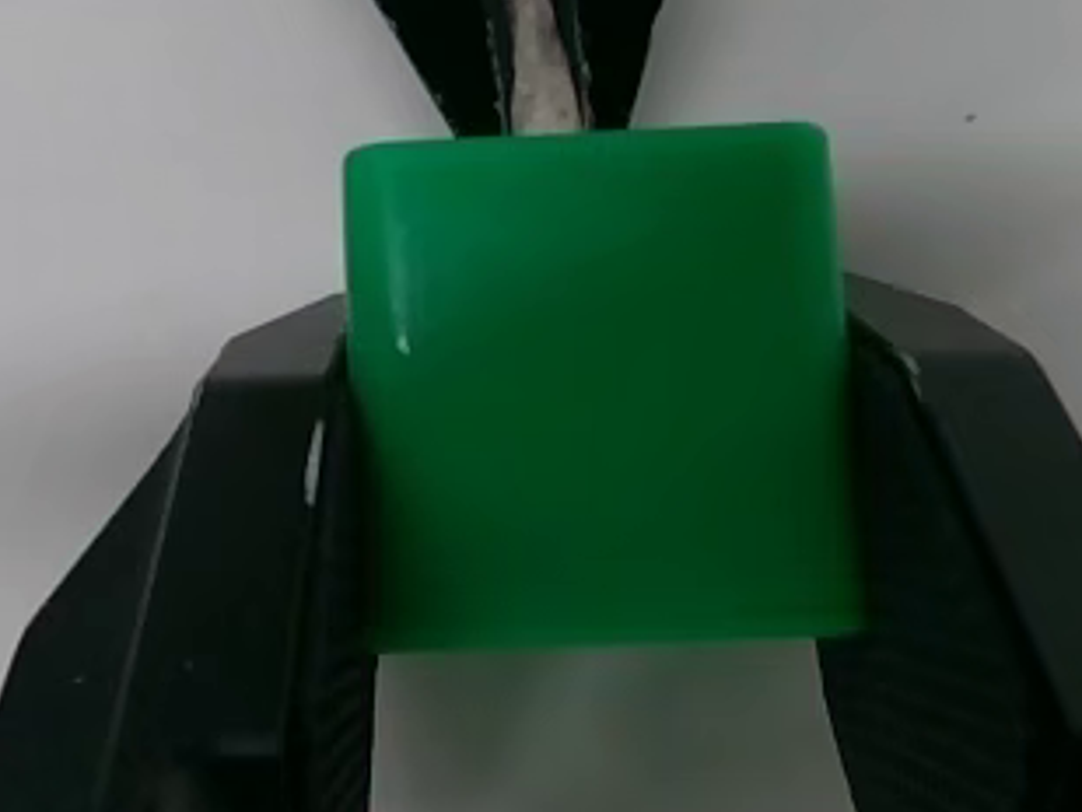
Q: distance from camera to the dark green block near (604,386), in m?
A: 0.077 m
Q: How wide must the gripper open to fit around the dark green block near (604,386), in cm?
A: 2.8 cm
